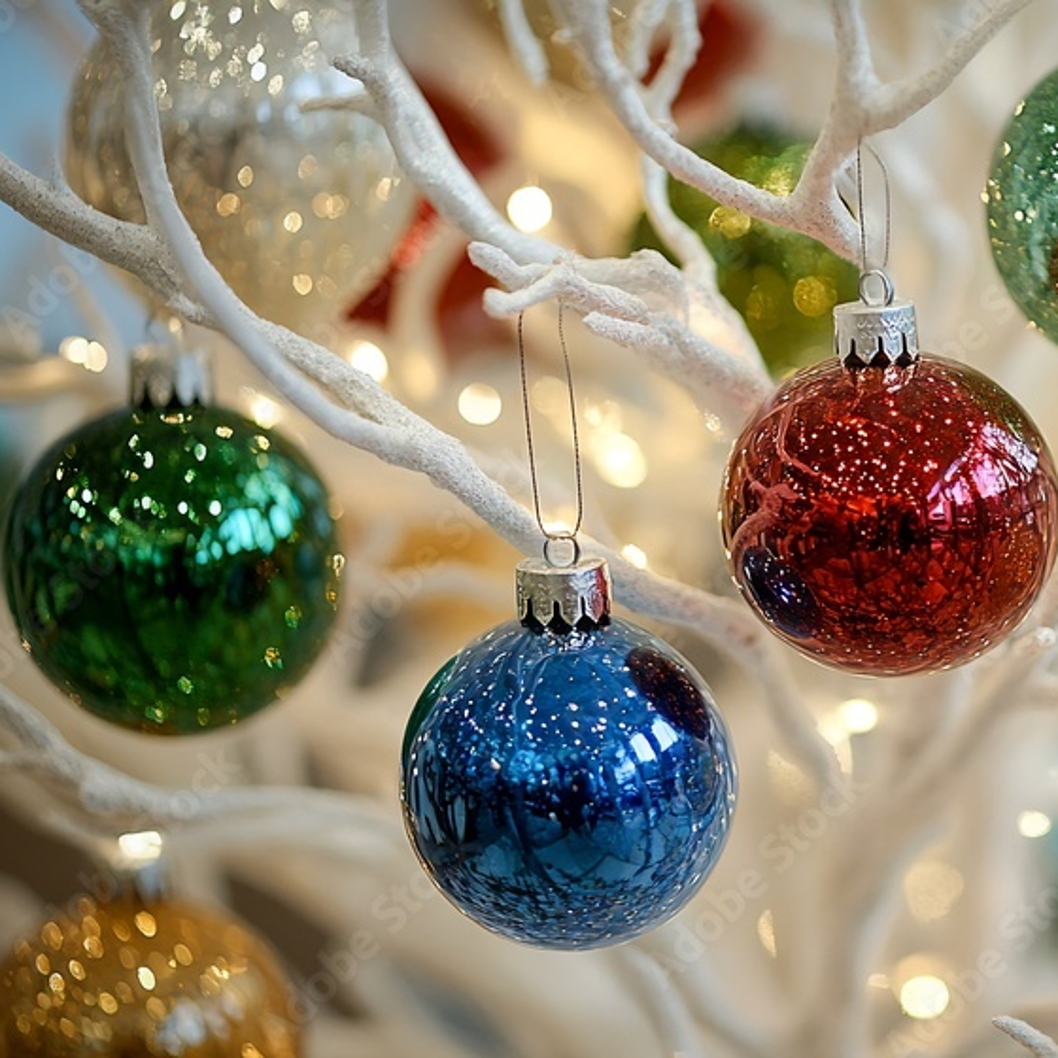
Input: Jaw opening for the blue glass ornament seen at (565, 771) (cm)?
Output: 6.3 centimeters
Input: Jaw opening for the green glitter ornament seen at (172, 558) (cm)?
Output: 7.1 centimeters
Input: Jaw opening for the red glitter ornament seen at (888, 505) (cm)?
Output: 6.3 centimeters
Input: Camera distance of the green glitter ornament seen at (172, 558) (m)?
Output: 0.571 meters
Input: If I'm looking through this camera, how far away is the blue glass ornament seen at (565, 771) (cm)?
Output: 50.2 centimeters
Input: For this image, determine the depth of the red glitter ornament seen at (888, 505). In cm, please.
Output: 49.6 centimeters
